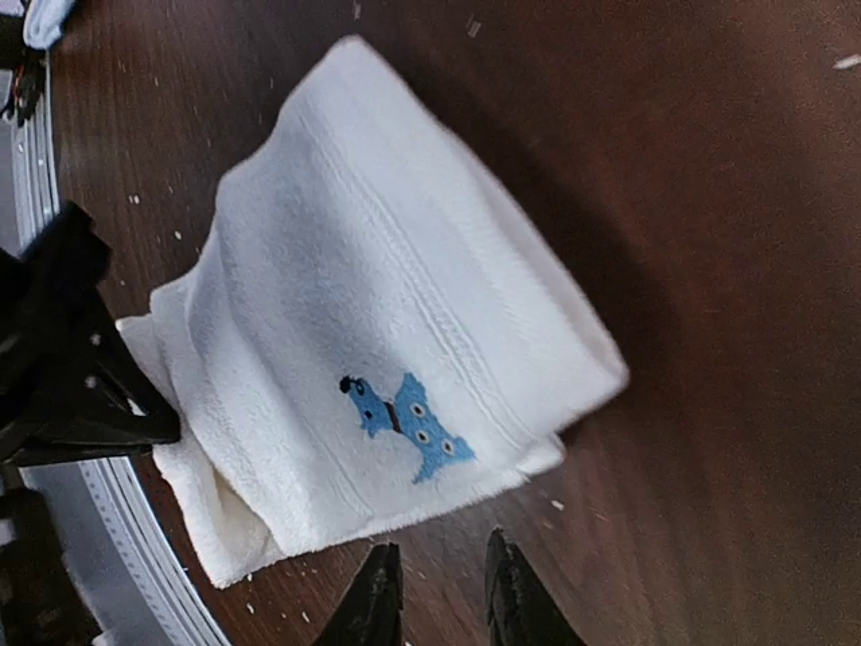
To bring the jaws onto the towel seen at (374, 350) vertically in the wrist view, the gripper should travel 1 inch up.
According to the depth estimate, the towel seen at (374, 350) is 5 inches from the camera.
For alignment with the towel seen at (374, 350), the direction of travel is left.
